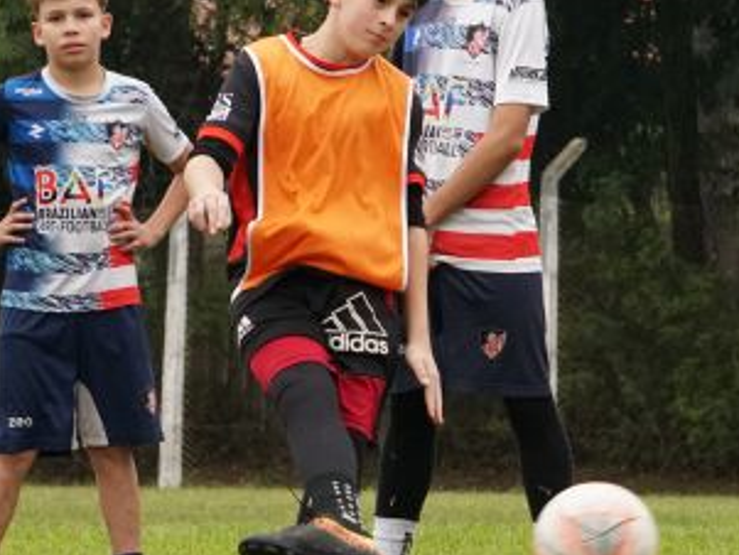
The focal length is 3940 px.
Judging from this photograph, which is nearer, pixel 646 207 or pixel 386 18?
pixel 386 18

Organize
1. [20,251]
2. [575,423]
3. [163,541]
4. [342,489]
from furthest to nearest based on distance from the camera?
1. [575,423]
2. [163,541]
3. [20,251]
4. [342,489]

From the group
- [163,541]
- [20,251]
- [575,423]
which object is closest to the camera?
[20,251]

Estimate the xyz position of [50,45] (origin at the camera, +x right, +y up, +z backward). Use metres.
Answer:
(-0.99, 0.72, -12.20)

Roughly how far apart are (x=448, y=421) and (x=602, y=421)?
5.66ft

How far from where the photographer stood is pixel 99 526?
19707 mm

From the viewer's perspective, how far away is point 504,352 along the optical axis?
11953 mm

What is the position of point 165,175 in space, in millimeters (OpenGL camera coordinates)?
(-1809, 905, -35072)

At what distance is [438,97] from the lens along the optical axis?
39.3ft

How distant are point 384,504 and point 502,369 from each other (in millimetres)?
728

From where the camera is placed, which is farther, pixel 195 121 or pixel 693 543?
pixel 195 121

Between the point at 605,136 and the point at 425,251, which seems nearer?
the point at 425,251

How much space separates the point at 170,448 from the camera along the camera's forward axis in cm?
3031

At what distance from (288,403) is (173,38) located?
26.7 m

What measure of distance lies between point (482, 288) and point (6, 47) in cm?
2290

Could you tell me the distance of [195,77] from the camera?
3665cm

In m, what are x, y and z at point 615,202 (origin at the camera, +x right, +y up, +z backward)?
(2.27, 0.69, -36.36)

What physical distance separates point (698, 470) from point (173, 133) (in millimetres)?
22880

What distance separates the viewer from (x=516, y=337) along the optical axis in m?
12.0

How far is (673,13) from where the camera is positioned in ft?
123

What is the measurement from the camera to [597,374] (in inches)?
1366

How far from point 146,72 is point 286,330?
26673mm

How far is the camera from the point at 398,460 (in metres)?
12.3
